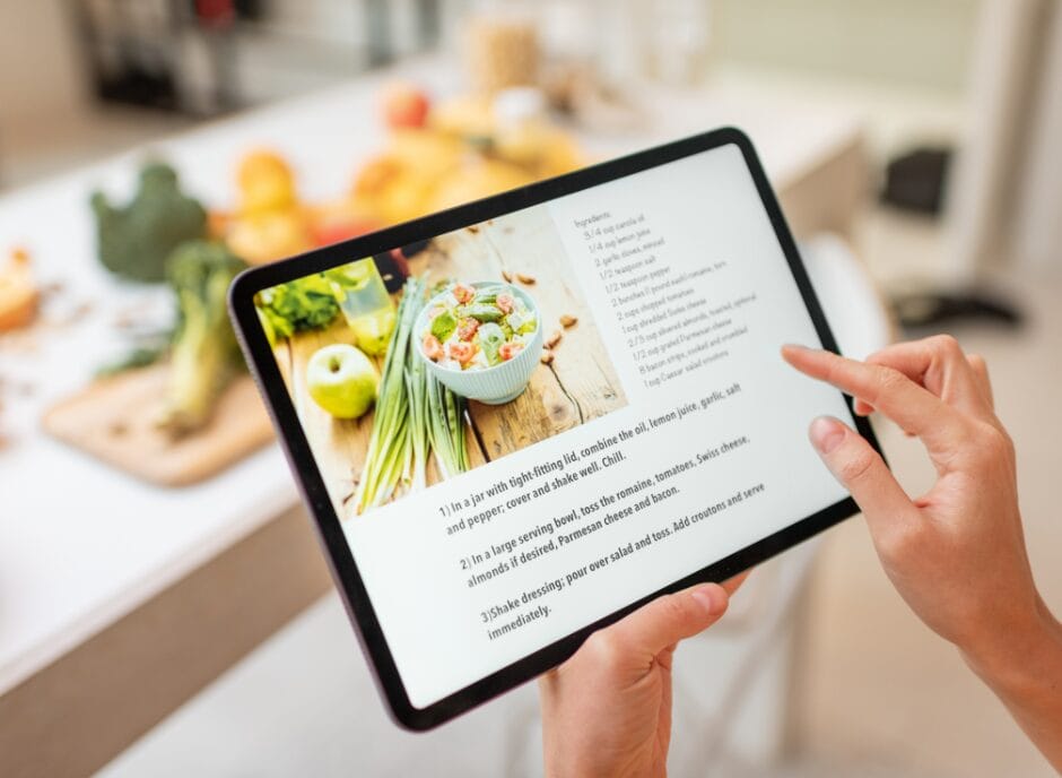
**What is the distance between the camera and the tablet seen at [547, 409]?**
64.7 cm.

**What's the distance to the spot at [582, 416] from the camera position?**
65.1 cm.

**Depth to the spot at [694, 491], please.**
66.6 cm.

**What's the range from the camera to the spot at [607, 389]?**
65.7 cm.

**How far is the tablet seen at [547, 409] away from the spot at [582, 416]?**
1.6 cm.

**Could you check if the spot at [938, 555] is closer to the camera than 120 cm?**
Yes.

